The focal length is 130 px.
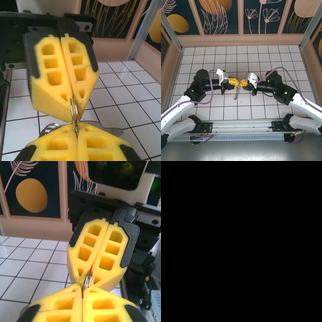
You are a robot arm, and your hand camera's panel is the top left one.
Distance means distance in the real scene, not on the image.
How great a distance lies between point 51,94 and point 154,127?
508mm

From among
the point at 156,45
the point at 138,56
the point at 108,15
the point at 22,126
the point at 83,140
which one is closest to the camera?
the point at 83,140

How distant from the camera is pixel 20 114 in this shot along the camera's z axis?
1.398 ft

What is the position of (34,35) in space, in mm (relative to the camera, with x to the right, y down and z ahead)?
(-35, -35, 100)

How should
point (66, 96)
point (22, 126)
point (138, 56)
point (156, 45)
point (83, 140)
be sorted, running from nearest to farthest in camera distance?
point (83, 140) < point (66, 96) < point (22, 126) < point (156, 45) < point (138, 56)

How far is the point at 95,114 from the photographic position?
0.48 meters

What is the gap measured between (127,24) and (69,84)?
78.0cm

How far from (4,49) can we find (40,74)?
0.06 metres

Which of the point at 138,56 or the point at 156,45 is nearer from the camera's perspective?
the point at 156,45

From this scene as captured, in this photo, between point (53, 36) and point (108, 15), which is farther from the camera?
point (108, 15)

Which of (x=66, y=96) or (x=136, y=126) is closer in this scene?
(x=66, y=96)

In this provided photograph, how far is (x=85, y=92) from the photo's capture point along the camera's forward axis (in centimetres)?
9.4

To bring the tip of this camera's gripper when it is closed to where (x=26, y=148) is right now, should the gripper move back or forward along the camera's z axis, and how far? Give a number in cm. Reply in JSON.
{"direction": "back", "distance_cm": 3.3}

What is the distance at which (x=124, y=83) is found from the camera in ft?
2.14

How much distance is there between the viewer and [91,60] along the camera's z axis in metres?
0.11

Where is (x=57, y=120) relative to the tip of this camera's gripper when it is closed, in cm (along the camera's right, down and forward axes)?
(-7.4, 9.6, 34.2)

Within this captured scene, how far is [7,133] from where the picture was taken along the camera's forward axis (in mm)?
372

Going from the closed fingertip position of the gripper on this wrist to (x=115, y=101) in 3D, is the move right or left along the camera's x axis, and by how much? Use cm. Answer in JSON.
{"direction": "right", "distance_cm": 14.7}

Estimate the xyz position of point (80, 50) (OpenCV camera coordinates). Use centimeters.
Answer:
(0.0, -2.5, 11.0)

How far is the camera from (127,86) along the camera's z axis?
0.63m

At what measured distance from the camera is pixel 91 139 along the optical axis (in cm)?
7.0

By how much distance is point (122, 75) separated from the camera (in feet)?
2.29

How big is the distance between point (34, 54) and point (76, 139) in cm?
6.2

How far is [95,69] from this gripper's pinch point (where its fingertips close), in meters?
0.05

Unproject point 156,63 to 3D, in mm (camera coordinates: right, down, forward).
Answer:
(421, -92, 752)

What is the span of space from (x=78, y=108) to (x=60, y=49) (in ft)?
0.15

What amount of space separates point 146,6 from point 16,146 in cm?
85.7
